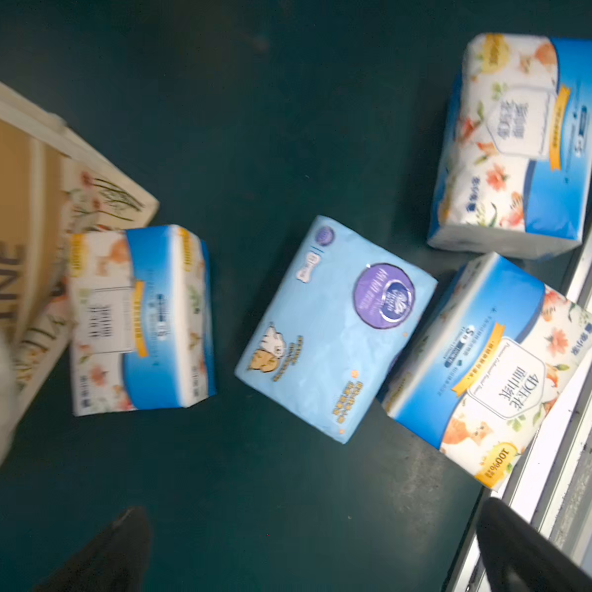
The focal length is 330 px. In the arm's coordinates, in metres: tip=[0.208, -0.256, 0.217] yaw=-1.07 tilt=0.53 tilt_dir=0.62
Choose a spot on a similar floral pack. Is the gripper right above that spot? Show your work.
Similar floral pack: at (140, 317)
Going straight down, the gripper lands at: (325, 396)
Error right in the image ≈ -0.133 m
Error up in the image ≈ 0.055 m
Image right, in the arm's axes = (cos(yaw), sin(yaw)) = (cos(-1.07), sin(-1.07)) = (0.480, -0.877)
Image up, in the arm's axes = (-sin(yaw), cos(yaw)) = (0.877, 0.480)
Move = error right × image right + error up × image up = -0.133 × (0.480, -0.877) + 0.055 × (0.877, 0.480) = (-0.016, 0.143) m
New position = tip + move = (0.208, -0.256) + (-0.016, 0.143) = (0.192, -0.113) m
Length of the move = √((-0.016)² + 0.143²) = 0.144 m
Lined up (within 0.02 m)? 0.144 ≥ 0.02, so no
